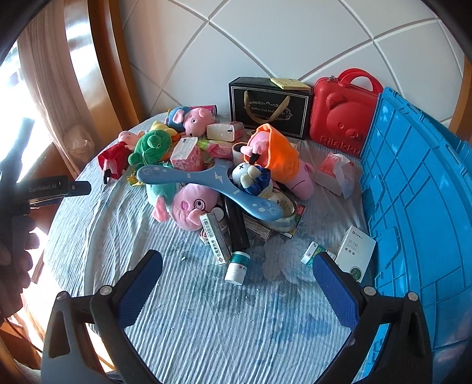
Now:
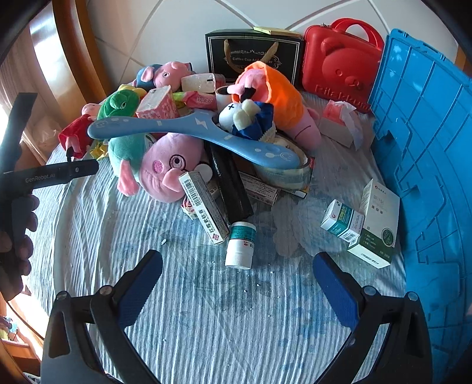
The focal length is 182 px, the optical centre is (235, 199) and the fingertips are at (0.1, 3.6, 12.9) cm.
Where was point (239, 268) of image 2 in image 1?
[234, 283]
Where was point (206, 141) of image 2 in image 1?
[220, 192]
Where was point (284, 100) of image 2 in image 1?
[280, 164]
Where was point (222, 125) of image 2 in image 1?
[234, 179]
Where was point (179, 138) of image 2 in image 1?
[202, 187]
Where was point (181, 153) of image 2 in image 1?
[203, 198]
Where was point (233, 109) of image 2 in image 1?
[242, 170]
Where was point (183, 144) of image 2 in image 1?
[204, 192]
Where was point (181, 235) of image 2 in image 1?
[196, 255]
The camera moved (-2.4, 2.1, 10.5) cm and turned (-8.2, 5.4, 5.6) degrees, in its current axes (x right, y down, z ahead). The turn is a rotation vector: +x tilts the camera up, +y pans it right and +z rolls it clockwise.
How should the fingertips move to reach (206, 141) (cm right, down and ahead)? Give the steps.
Same point in image 1: (220, 192)
Lens distortion: too large to triangulate
Depth by eye ~ 26.8 cm
Right of the camera ~ -4.5 cm
Down from the camera ~ -8.9 cm
From the fingertips = (right, down, depth) - fingertips = (-4.5, -8.9, 26.8) - (0.1, 3.6, 12.9) = (-4.6, -12.5, 13.9) cm
Would closing now pinch that exact spot? no
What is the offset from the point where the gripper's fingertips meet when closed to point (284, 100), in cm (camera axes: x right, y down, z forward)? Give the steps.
Same point in image 1: (280, 164)
Lens distortion: too large to triangulate
Depth by eye ~ 23.4 cm
Right of the camera ~ 7.2 cm
Down from the camera ~ -14.6 cm
From the fingertips = (right, down, depth) - fingertips = (7.2, -14.6, 23.4) - (0.1, 3.6, 12.9) = (7.1, -18.2, 10.5) cm
Would closing now pinch that exact spot? no
